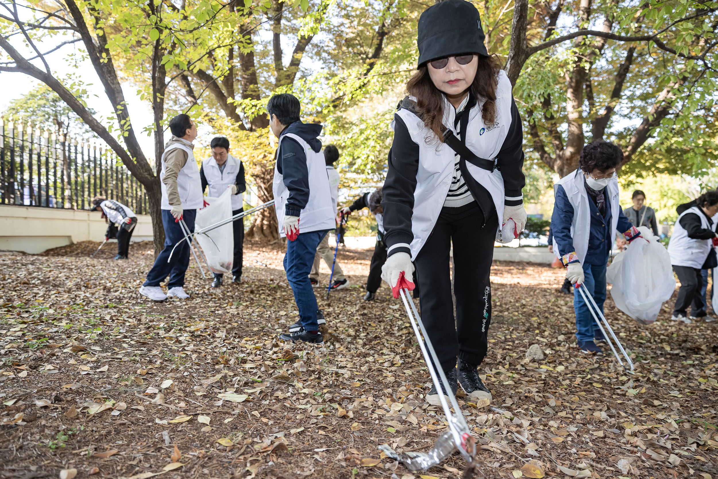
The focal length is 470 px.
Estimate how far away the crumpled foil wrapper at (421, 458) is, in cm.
204.5
